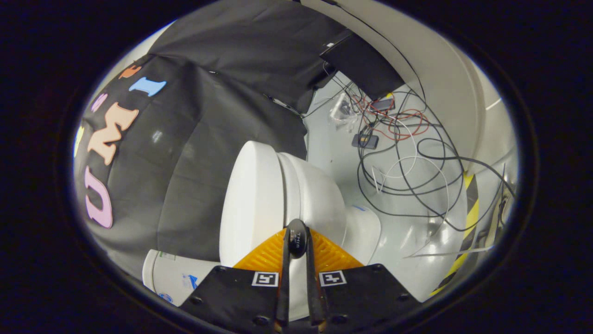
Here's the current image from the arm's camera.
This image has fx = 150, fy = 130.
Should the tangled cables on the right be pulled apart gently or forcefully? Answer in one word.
Gently
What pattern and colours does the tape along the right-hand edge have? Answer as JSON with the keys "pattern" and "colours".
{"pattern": "striped", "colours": ["yellow", "black"]}
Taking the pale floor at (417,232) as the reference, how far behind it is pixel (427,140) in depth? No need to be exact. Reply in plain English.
About 5 centimetres.
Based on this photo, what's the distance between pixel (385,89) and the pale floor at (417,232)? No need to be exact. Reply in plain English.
The distance is about 61 centimetres.
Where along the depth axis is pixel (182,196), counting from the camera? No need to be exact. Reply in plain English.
The camera is 51 centimetres from pixel (182,196).
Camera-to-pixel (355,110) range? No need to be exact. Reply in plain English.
I'd say 65 centimetres.
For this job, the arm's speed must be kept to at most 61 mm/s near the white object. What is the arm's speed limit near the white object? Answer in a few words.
At most 61 mm/s
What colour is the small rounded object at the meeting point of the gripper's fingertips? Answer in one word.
Black
